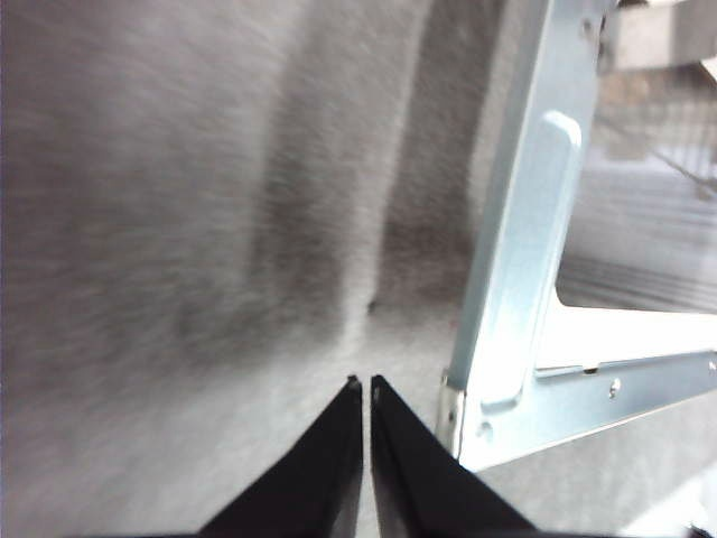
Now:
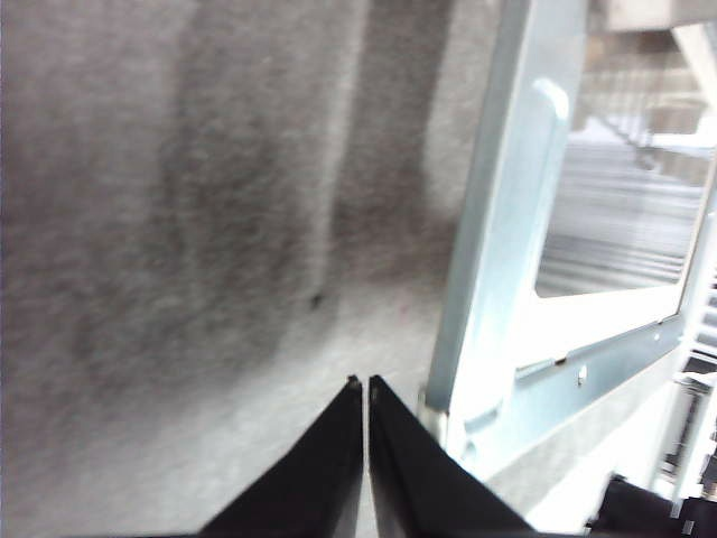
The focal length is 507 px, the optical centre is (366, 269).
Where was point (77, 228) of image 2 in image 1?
[185, 233]
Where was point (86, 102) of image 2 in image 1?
[196, 138]
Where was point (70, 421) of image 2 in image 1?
[170, 388]
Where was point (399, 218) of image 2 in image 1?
[447, 238]
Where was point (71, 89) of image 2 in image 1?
[186, 128]
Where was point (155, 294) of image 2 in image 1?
[238, 289]
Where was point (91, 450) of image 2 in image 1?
[184, 415]
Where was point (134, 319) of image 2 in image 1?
[222, 309]
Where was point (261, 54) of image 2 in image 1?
[327, 100]
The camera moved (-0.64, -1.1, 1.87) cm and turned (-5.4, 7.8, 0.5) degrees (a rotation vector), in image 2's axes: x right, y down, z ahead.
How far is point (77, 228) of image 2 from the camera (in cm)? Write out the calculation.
In image 1: (185, 233)
Lens distortion: small
Corrected for the turn = (185, 233) rotated by (5.4, -7.8, -0.5) degrees = (99, 183)
Disparity in y = 183 - 228 = -45 px
Pixels from centre = 183 - 269 = -86 px
Depth = (focal length * move down - pixels from centre * move ahead) / disparity = (507 * (-1.1) - (-86) * 1.87) / (-45) = (-557.7 - (-160.82)) / (-45) = -396.88 / (-45) = 8.8 cm
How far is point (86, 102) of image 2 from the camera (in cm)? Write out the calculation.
In image 1: (196, 138)
Lens distortion: small
Corrected for the turn = (196, 138) rotated by (5.4, -7.8, -0.5) degrees = (107, 78)
Disparity in y = 78 - 102 = -24 px
Pixels from centre = 78 - 269 = -191 px
Depth = (focal length * move down - pixels from centre * move ahead) / disparity = (507 * (-1.1) - (-191) * 1.87) / (-24) = (-557.7 - (-357.17)) / (-24) = -200.53 / (-24) = 8.4 cm
